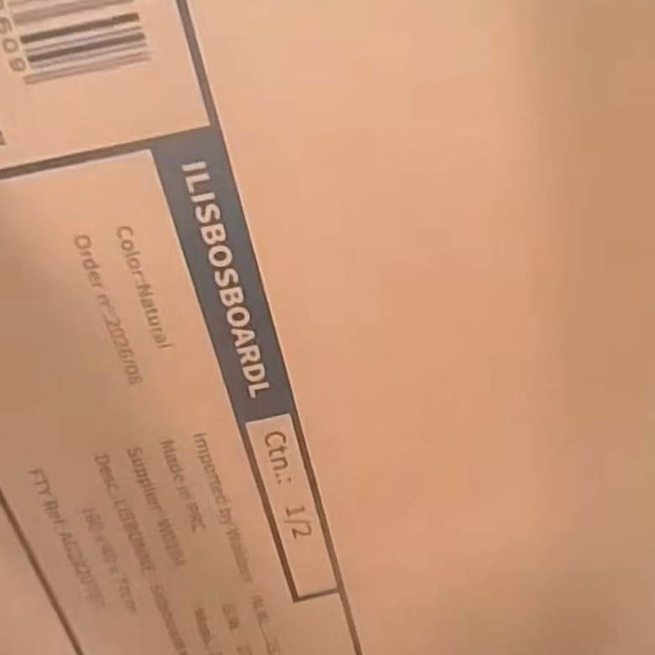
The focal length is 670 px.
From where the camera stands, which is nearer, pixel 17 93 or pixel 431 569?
pixel 17 93

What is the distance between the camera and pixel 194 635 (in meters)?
0.291

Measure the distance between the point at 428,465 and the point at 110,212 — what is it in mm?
152

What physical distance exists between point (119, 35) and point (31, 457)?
0.498 feet

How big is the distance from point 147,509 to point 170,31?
0.171 metres

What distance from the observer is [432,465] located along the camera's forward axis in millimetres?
276

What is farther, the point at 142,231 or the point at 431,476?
the point at 431,476

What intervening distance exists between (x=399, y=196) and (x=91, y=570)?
0.649 feet

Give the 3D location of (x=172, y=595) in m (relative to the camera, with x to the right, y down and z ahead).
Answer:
(-0.068, 0.118, 0.285)

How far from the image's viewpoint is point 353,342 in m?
0.268

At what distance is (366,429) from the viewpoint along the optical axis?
10.71 inches

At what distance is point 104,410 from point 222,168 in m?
0.101

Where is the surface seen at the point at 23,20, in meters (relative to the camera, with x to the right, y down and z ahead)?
(-0.090, -0.089, 0.236)

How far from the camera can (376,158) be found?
10.34 inches

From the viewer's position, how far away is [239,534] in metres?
0.280

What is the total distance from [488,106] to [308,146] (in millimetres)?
67

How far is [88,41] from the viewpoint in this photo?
237 millimetres

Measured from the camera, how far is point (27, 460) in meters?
0.269

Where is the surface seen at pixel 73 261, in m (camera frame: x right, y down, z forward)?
(-0.087, -0.020, 0.252)

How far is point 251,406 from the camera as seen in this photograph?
265mm
